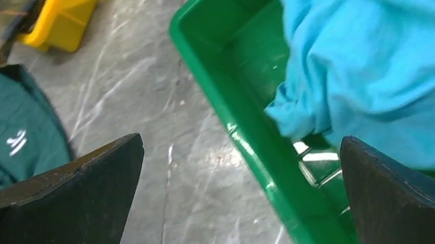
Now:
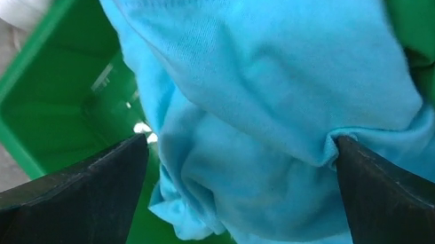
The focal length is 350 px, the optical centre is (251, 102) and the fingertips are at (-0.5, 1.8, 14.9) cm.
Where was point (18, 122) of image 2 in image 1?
[189, 35]
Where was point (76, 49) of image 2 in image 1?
out of view
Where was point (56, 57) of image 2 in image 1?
out of view
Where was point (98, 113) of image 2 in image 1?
[234, 55]
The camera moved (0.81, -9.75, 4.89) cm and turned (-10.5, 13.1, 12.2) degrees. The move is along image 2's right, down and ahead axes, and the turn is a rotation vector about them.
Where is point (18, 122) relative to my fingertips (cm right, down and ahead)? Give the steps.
Match in image 1: (189, 35)
Lens distortion: small
Without the rotation = (189, 35) rotated by (10.5, -13.1, -12.2) degrees = (74, -16)
Parallax in y = -16 - 122 = -138 px
Pixels from centre = -16 - 102 = -118 px
Depth = (focal length * move down - pixels from centre * move ahead) / parallax = (350 * (-9.75) - (-118) * 4.89) / (-138) = (-3412.5 - (-577.02)) / (-138) = -2835.48 / (-138) = 20.5 cm
Right of the camera: about -13.9 cm
Down from the camera: about 1.2 cm
From the fingertips = (right, down, depth) - fingertips = (-13.9, 1.2, 20.5) - (-0.5, 1.8, 14.9) = (-13.4, -0.6, 5.6) cm
Would the fingertips close on that exact spot? no
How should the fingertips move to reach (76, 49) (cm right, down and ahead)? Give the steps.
Match in image 1: out of view, so can't triangulate
Estimated depth: about 21.8 cm
Right of the camera = (x - centre x) * depth / focal length = (76 - 251) * 21.8 / 350 = -10.9 cm
Down from the camera = (y - centre y) * depth / focal length = (49 - 102) * 21.8 / 350 = -3.3 cm
From the fingertips = (right, down, depth) - fingertips = (-10.9, -3.3, 21.8) - (-0.5, 1.8, 14.9) = (-10.4, -5.1, 6.9) cm
Would the fingertips close on that exact spot? no
